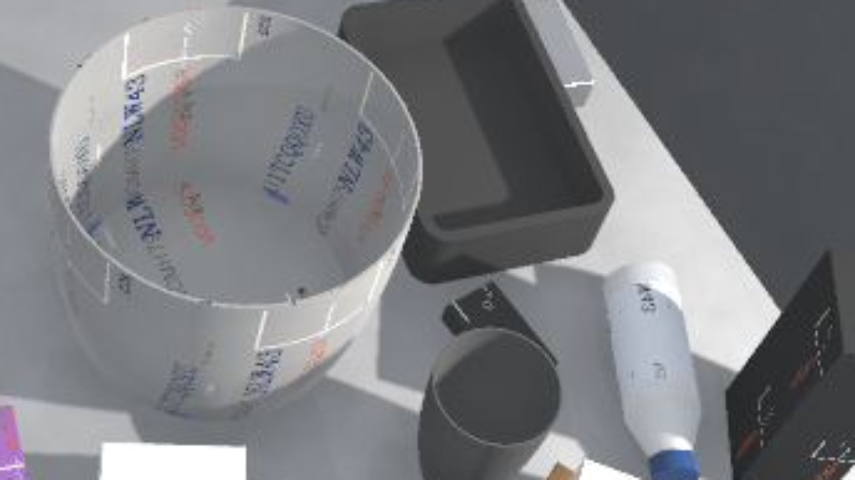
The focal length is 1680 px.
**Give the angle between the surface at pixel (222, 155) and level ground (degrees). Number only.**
78

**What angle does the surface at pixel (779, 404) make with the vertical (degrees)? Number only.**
0

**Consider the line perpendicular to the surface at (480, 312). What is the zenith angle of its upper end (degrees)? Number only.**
0

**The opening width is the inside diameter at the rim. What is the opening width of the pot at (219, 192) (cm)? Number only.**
20.4

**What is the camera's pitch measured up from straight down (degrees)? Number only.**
36

